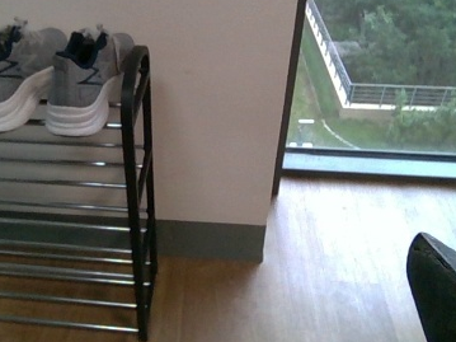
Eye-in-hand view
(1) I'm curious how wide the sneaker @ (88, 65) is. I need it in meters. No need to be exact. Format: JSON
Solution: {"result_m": 0.08}
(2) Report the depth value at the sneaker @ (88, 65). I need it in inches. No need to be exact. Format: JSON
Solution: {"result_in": 27}
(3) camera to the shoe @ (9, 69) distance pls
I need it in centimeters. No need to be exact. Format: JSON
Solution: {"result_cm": 71}
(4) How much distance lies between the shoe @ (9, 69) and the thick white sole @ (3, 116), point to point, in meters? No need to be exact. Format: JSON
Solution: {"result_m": 0.07}
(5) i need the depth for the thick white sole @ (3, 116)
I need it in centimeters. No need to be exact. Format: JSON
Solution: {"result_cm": 73}
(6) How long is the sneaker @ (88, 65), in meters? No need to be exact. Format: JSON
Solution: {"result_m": 0.16}
